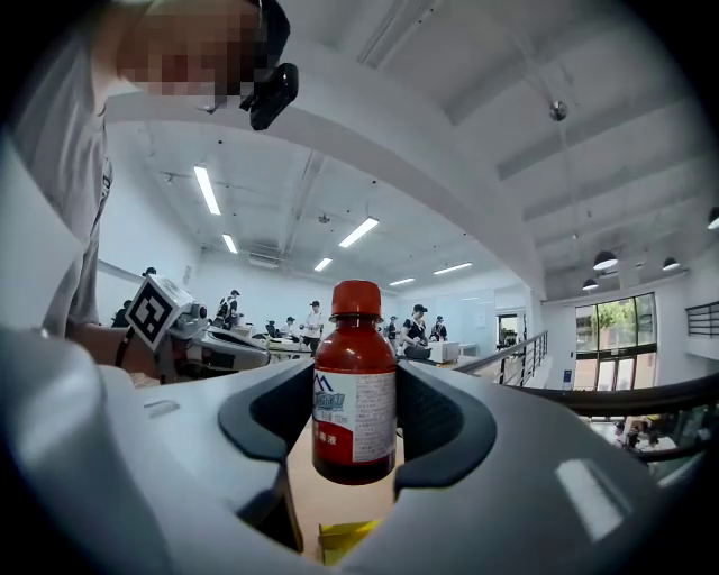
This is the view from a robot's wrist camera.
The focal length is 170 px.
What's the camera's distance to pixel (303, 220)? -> 411.5 cm.
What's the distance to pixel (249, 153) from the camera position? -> 201.3 cm.
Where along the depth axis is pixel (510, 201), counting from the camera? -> 270.2 cm.
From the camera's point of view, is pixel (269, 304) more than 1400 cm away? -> Nope.
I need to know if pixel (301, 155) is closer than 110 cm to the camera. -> Nope.
